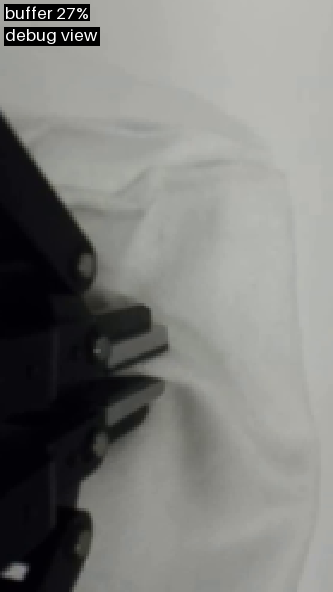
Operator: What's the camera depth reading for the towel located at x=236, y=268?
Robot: The towel located at x=236, y=268 sits about 17.7 cm away.
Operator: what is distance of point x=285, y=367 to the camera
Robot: Point x=285, y=367 sits about 17.8 cm away.
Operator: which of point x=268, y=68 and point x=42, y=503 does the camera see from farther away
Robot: Point x=268, y=68 is the more distant one.
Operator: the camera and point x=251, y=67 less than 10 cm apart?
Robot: no
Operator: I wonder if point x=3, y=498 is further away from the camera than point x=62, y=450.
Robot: no
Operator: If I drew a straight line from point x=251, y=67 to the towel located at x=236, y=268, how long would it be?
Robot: They're about 8.4 cm apart.
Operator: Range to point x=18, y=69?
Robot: Looks like 18.1 cm.
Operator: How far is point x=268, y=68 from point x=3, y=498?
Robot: Best guess: 17.8 cm.
